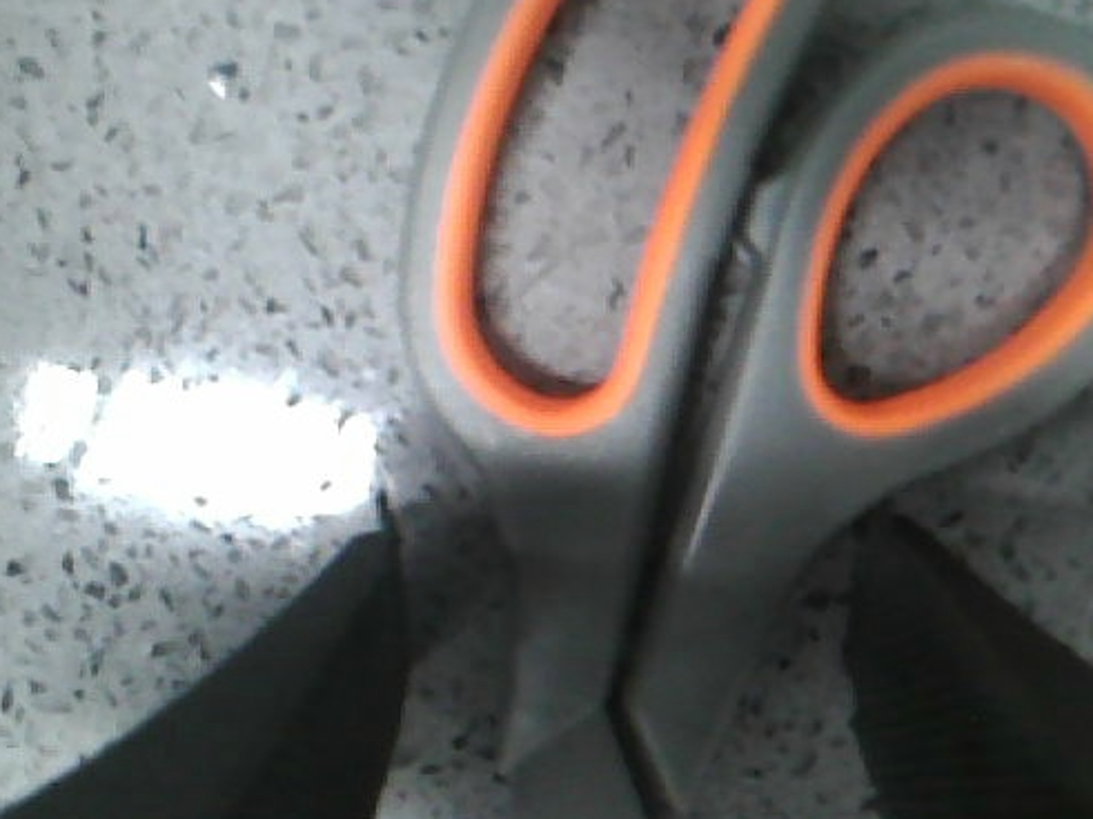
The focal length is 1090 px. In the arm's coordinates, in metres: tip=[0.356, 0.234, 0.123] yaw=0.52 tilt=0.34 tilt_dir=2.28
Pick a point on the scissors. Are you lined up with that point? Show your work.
Scissors: pixel (617, 715)
Going straight down, the gripper lands at: (644, 603)
Error right in the image ≈ -0.003 m
Error up in the image ≈ -0.013 m
Image right, in the arm's axes = (cos(yaw), sin(yaw)) = (cos(0.52), sin(0.52)) = (0.868, 0.497)
Image up, in the arm's axes = (-sin(yaw), cos(yaw)) = (-0.497, 0.868)
Move = error right · image right + error up · image up = -0.003 · (0.868, 0.497) + (-0.013) · (-0.497, 0.868) = (0.004, -0.013) m
New position = tip + move = (0.356, 0.234) + (0.004, -0.013) = (0.360, 0.221) m
Length of the move = √(0.004² + (-0.013)²) = 0.014 m
Lined up (within 0.02 m)? 0.014 < 0.02, so yes
